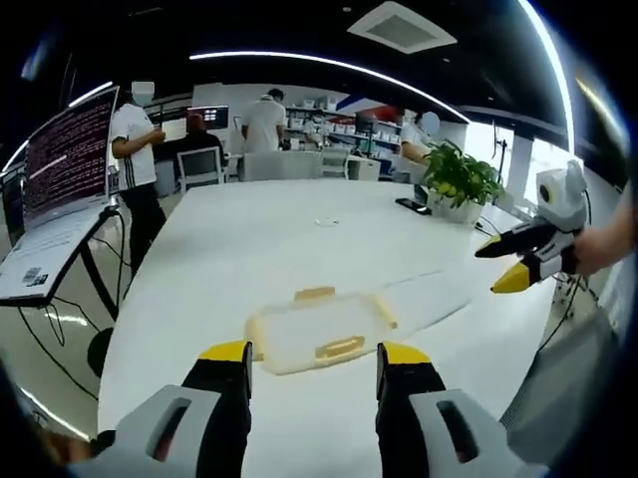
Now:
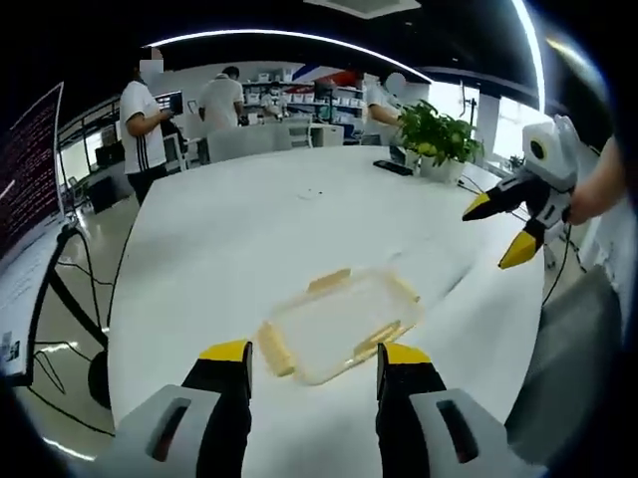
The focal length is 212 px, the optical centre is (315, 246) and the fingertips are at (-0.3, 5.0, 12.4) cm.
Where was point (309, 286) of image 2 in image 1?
[295, 295]
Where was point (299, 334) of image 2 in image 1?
[277, 333]
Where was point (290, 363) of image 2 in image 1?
[262, 352]
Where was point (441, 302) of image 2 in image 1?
[419, 331]
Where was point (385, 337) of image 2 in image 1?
[348, 347]
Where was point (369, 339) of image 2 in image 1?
[328, 346]
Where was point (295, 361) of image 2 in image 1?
[267, 352]
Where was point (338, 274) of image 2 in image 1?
[321, 290]
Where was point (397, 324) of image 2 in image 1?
[361, 339]
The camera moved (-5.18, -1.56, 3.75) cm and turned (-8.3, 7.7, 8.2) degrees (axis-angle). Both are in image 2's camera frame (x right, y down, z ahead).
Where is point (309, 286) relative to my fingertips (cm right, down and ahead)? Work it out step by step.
Match in image 1: (295, 295)
Lens distortion: small
Corrected for the turn = (295, 295) rotated by (8.3, -7.7, -8.2) degrees = (272, 269)
Shift in x = 272 - 309 = -37 px
Pixels from centre = 272 - 315 = -43 px
Depth = (focal length * move right - pixels from centre * move ahead) / shift = (212 * (-5.18) - (-43) * 3.75) / (-37) = (-1098.16 - (-161.25)) / (-37) = -936.91 / (-37) = 25.3 cm
Right of the camera = (x - centre x) * depth / focal length = (309 - 315) * 25.3 / 212 = -0.7 cm
Down from the camera = (y - centre y) * depth / focal length = (286 - 246) * 25.3 / 212 = 4.8 cm
Offset = (right, down, depth) - fingertips = (-0.7, 4.8, 25.3) - (-0.3, 5.0, 12.4) = (-0.4, -0.2, 12.9) cm
Between the fingers? no
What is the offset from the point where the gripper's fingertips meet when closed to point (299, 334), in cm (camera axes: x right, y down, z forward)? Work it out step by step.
Match in image 1: (277, 333)
Lens distortion: small
Corrected for the turn = (277, 333) rotated by (8.3, -7.7, -8.2) degrees = (260, 307)
Shift in x = 260 - 299 = -39 px
Pixels from centre = 260 - 315 = -55 px
Depth = (focal length * move right - pixels from centre * move ahead) / shift = (212 * (-5.18) - (-55) * 3.75) / (-39) = (-1098.16 - (-206.25)) / (-39) = -891.91 / (-39) = 22.9 cm
Right of the camera: about -1.8 cm
Down from the camera: about 10.2 cm
Offset = (right, down, depth) - fingertips = (-1.8, 10.2, 22.9) - (-0.3, 5.0, 12.4) = (-1.5, 5.2, 10.5) cm
Between the fingers? no
